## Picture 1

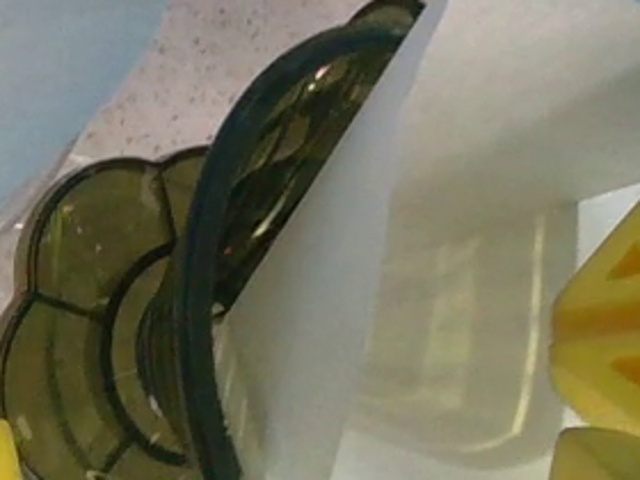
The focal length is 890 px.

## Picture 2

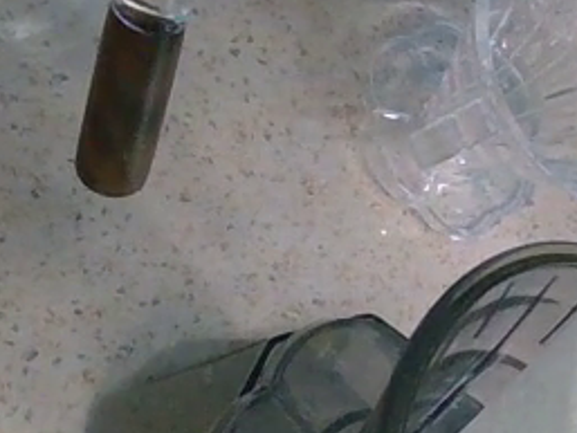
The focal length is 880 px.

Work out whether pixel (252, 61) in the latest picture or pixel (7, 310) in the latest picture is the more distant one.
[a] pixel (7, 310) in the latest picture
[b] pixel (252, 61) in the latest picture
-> [b]
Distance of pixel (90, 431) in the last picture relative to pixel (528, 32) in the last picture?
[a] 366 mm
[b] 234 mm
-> [b]
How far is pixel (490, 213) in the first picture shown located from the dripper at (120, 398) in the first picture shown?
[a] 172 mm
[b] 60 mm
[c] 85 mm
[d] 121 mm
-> [c]
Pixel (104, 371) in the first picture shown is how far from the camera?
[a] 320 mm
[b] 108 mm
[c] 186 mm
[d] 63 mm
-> [c]
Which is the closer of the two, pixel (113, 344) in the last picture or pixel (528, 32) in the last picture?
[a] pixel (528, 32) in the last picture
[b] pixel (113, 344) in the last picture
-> [b]
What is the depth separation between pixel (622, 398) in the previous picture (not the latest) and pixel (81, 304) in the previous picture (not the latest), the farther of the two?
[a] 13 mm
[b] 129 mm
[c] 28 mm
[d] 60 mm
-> [d]
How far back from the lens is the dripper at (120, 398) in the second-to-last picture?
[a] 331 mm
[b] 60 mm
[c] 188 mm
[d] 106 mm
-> [c]
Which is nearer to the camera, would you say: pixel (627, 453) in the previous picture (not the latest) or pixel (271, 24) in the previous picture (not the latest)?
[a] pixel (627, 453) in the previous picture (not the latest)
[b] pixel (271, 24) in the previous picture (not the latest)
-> [a]
